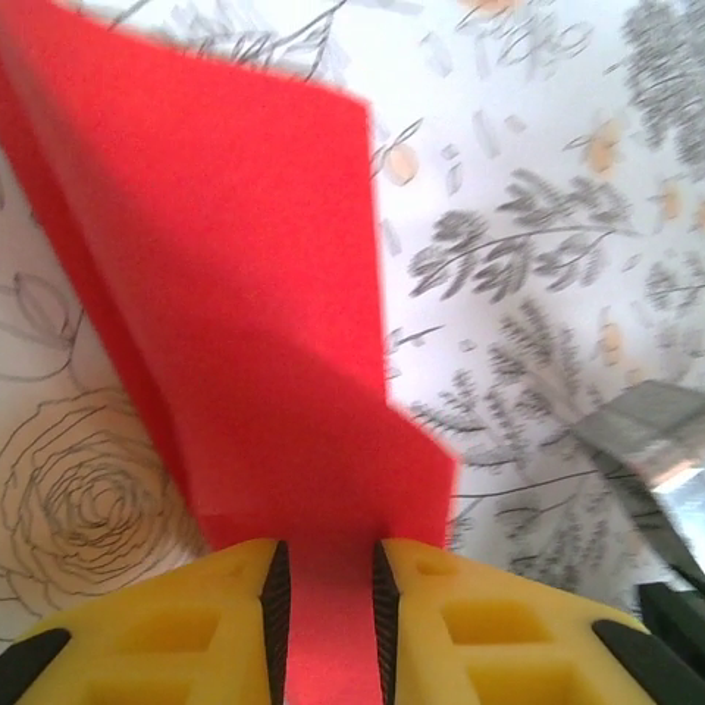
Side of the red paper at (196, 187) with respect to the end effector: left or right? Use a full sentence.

To bring the tool in line with the red paper at (196, 187), nudge it left.

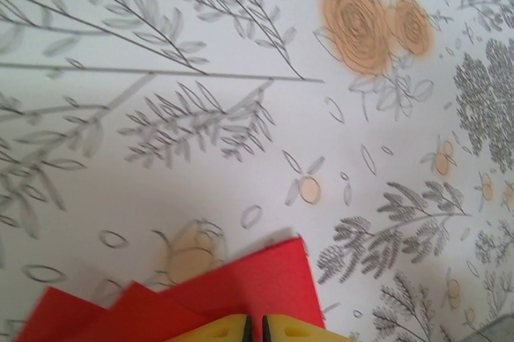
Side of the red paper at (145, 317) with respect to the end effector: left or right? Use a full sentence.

To bring the tool in line with the red paper at (145, 317), nudge it left.

